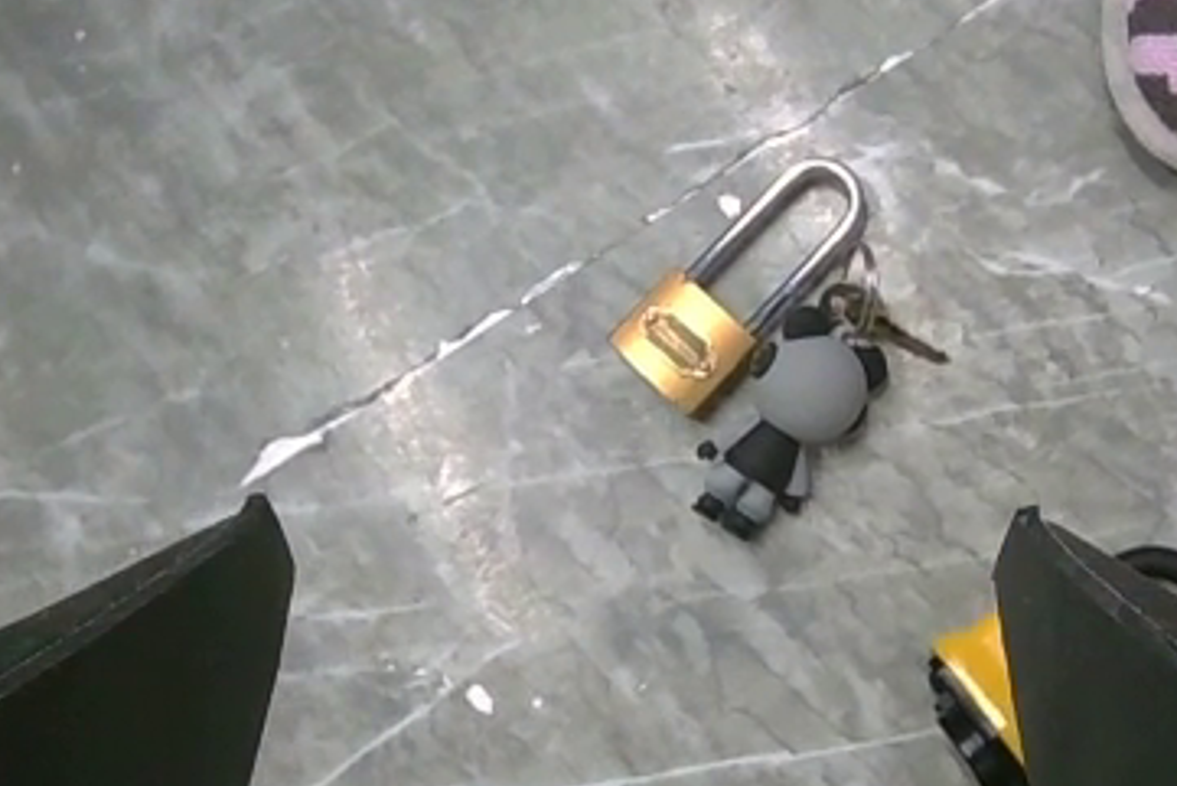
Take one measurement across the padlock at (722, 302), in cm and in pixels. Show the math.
Actual size ~ 7.5 cm
Edges: (648, 382), (846, 169)
Size in the image = sqrt((846 - 648)**2 + (382 - 169)**2) = 291 px
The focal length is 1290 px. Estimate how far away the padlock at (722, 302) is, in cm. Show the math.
Depth = focal length * actual size / size in the image = 1290 * 7.5 / 291 = 33.2 cm
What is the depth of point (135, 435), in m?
0.36
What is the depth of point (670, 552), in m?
0.33
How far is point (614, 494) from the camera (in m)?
0.33
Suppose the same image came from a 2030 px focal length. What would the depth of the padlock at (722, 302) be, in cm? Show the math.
Depth = focal length * actual size / size in the image = 2030 * 7.5 / 291 = 52.3 cm
